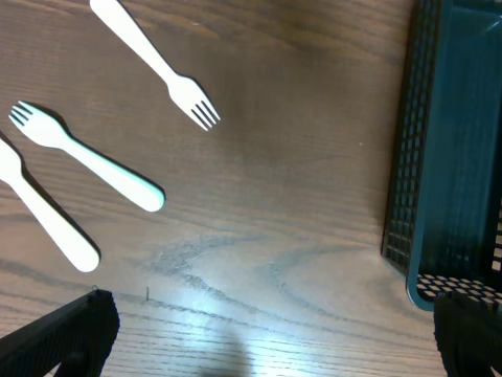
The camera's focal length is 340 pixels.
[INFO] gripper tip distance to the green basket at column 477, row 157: 32.5 centimeters
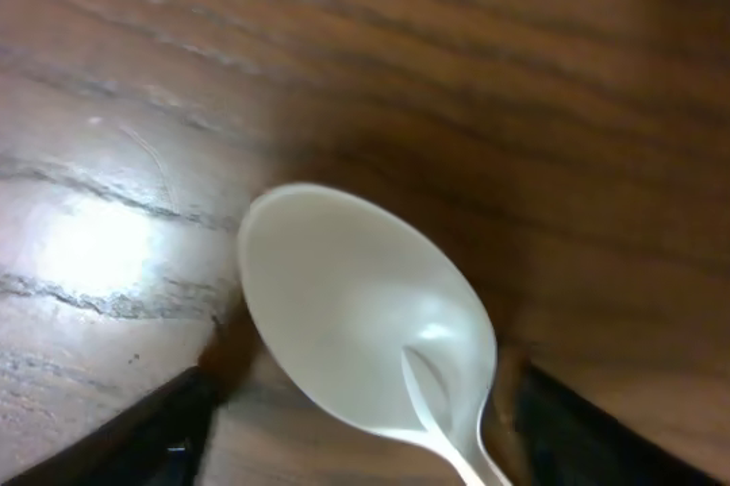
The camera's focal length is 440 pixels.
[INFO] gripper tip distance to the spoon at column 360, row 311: 2.6 centimeters
